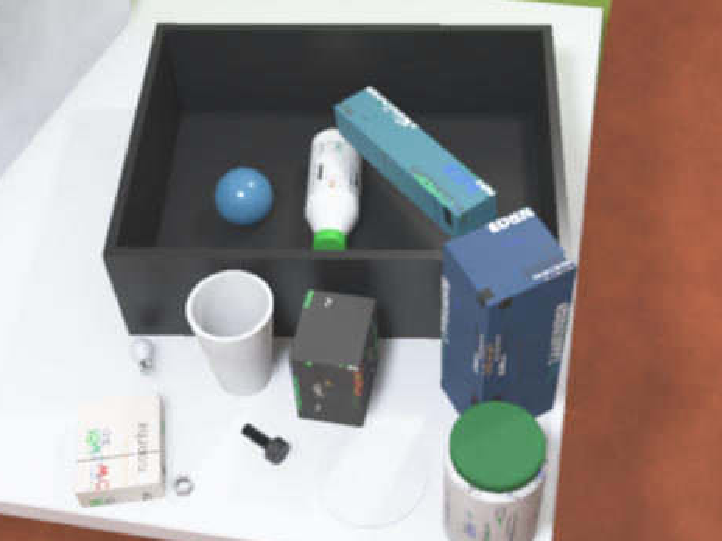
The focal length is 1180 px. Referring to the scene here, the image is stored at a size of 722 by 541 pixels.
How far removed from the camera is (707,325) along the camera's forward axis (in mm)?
1891

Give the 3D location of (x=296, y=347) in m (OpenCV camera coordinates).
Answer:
(-0.053, 0.063, 0.972)

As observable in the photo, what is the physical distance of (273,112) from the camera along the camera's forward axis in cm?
127.0

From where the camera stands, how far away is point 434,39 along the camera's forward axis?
117.7 cm

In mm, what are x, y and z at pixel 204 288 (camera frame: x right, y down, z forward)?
(-133, 15, 1007)

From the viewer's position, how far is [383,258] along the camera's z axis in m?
0.995

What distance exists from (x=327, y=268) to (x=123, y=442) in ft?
0.740

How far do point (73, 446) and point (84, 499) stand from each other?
64mm

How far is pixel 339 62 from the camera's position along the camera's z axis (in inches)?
47.57

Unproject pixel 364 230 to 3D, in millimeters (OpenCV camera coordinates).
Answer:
(4, -39, 1165)

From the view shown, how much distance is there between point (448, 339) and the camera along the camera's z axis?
97.6 cm

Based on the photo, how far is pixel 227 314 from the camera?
3.429ft

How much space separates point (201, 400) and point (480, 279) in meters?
0.318

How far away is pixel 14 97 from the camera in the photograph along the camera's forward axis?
118.6 centimetres

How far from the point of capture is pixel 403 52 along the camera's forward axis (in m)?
1.192
